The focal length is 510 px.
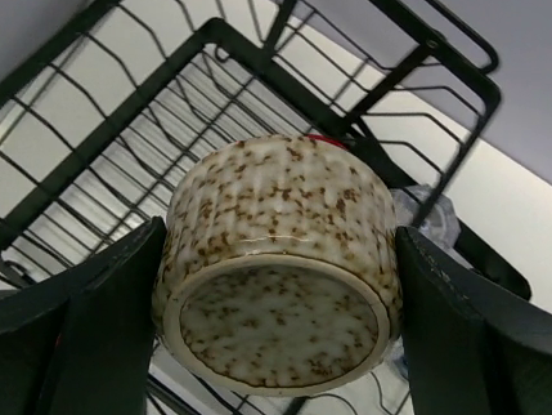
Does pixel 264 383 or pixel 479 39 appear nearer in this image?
pixel 264 383

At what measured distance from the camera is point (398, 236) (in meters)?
0.135

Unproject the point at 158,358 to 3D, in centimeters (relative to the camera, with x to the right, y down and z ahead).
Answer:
(-10.0, 12.9, 44.5)

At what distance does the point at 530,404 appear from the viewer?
58 mm

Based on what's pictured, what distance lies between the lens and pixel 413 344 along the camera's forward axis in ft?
0.387

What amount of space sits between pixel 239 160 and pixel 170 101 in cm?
37.8

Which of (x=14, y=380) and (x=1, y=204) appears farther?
(x=1, y=204)

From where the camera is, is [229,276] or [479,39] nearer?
[229,276]

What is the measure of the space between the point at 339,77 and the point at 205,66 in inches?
5.81

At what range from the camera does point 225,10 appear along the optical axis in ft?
1.748

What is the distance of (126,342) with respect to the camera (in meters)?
0.112

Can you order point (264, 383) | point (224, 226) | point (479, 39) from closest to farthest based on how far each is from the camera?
point (224, 226), point (264, 383), point (479, 39)

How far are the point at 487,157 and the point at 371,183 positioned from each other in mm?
493

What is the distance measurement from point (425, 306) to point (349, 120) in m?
0.355

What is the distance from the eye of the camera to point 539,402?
0.056m

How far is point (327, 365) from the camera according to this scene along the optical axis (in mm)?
139

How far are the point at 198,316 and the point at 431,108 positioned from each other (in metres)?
0.504

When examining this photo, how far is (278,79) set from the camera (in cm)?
48.5

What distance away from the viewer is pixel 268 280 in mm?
119

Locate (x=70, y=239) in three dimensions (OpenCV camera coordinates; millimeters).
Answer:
(-177, 27, 444)

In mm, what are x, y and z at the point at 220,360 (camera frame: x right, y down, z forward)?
(-15, 41, 139)

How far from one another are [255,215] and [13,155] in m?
0.430

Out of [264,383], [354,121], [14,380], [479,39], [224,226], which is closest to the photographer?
[14,380]
